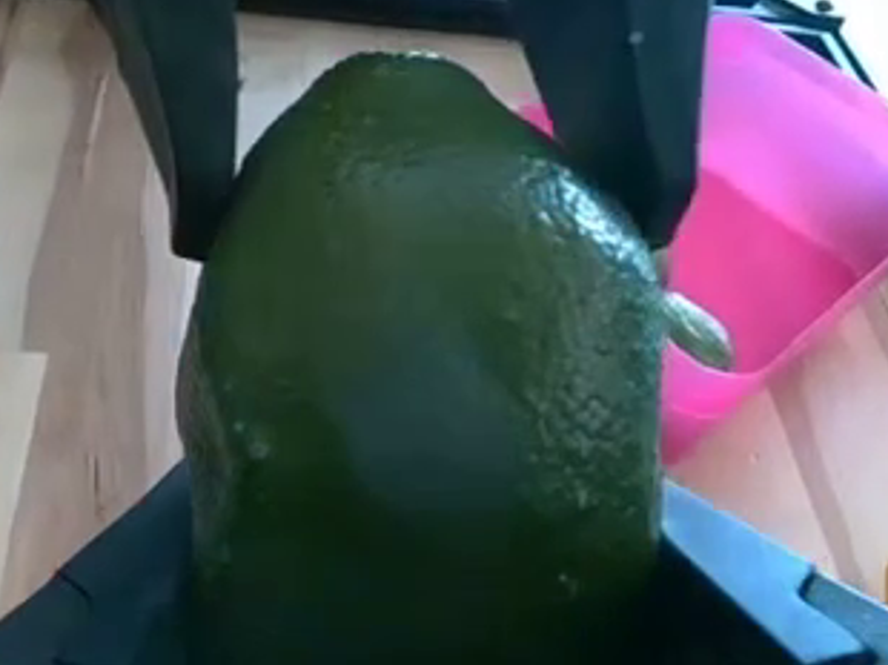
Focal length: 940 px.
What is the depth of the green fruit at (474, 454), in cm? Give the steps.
Actual span ≈ 4.1 cm
Edge pixels: (185, 443), (657, 462)
Span in the image = √((657 − 185)² + (462 − 443)²) = 472 px
Depth = focal length × actual span / span in the image = 940 × 4.1 / 472 = 8.2 cm
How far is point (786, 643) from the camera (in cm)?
6.5
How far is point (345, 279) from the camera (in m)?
0.076
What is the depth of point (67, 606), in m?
0.069
